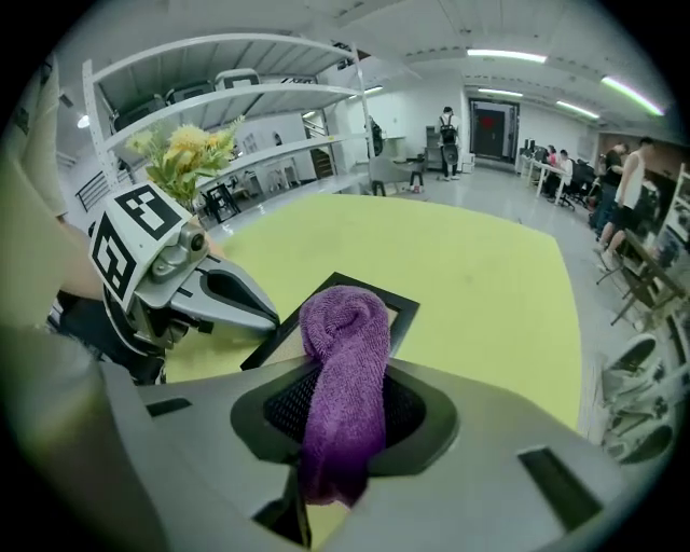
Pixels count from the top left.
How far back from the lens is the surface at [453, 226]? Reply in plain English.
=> That's 27.8 centimeters.
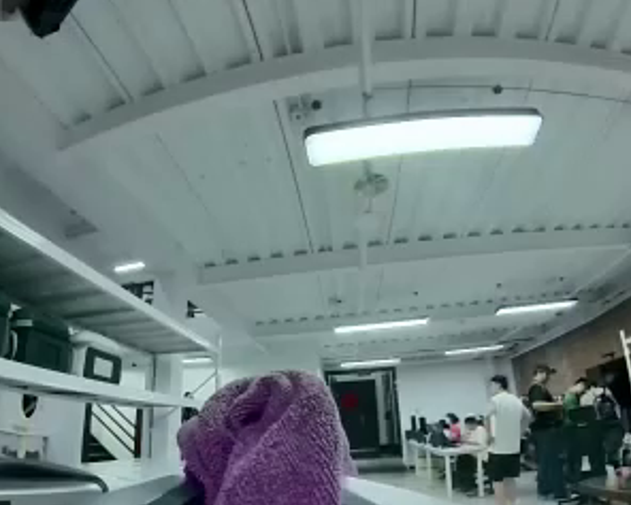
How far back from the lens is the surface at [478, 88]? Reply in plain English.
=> That's 176.8 centimeters.
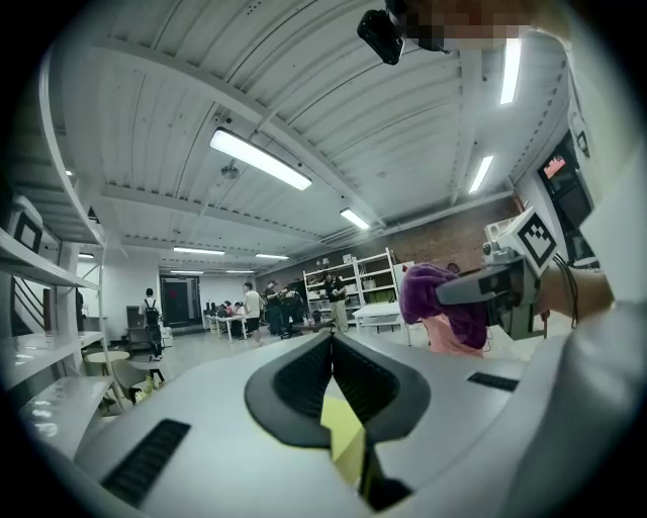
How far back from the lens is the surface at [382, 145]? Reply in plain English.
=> That's 170.6 centimeters.
